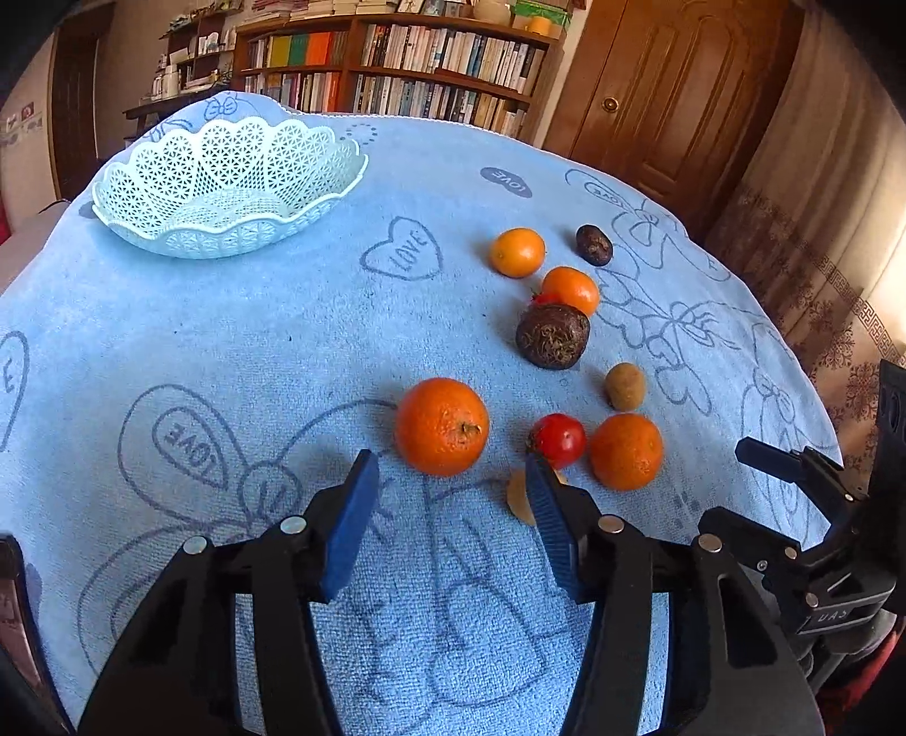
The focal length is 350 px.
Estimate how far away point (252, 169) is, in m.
0.246
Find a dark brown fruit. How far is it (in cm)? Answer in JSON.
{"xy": [552, 333], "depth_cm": 18.3}
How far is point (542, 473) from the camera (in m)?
0.099
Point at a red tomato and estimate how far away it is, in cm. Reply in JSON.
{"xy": [558, 435], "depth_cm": 14.5}
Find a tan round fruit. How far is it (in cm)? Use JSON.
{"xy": [624, 384], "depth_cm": 18.2}
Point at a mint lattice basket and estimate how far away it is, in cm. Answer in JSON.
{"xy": [221, 190], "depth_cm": 23.2}
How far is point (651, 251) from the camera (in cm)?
36.8
